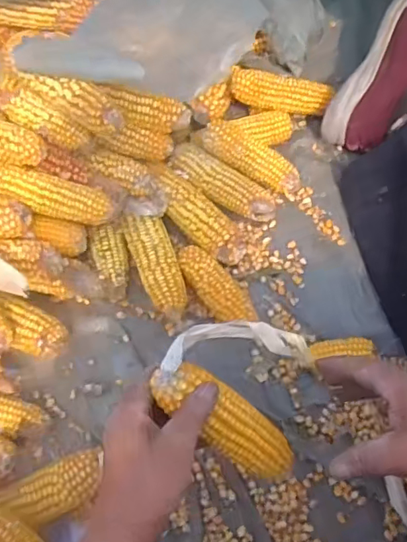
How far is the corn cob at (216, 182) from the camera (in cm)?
66.6
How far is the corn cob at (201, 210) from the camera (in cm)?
64.5
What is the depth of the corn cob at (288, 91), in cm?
69.2
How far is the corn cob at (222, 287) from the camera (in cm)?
60.6
